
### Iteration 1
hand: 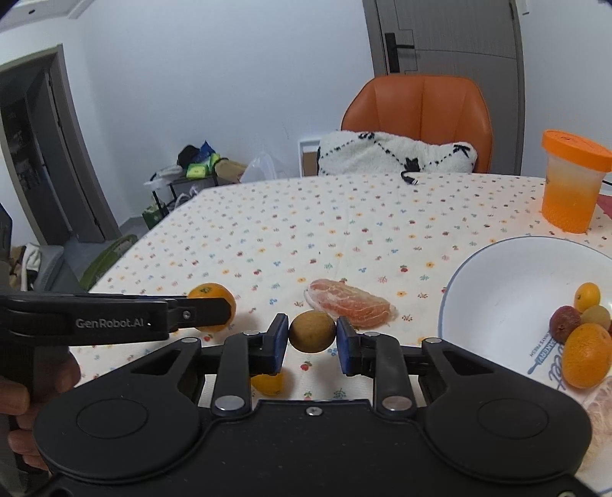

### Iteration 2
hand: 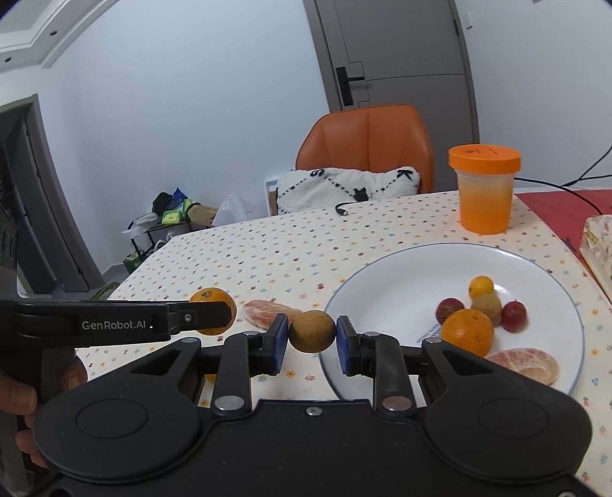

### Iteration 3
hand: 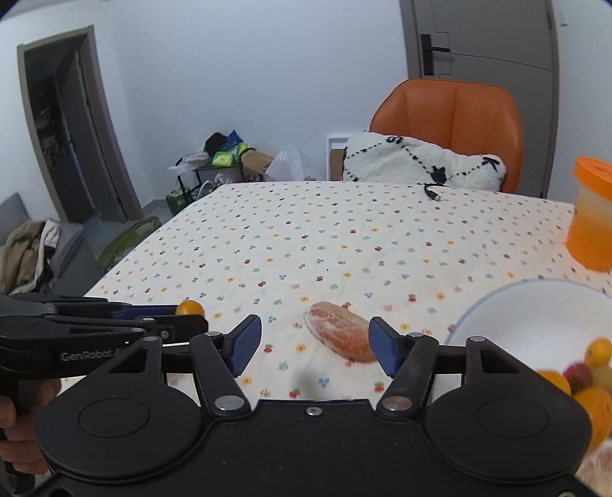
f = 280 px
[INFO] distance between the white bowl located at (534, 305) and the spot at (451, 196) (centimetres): 24.7
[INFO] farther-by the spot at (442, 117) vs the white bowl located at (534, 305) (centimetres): 56.5
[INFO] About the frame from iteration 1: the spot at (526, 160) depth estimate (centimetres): 126.8
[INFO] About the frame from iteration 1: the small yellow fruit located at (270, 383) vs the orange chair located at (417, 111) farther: orange chair
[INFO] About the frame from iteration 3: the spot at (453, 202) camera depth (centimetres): 36.0
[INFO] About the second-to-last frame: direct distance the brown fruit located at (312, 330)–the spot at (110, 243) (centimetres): 286.2
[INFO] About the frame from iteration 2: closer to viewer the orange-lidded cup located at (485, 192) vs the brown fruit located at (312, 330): brown fruit
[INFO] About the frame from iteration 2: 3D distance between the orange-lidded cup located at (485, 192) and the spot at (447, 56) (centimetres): 152.4
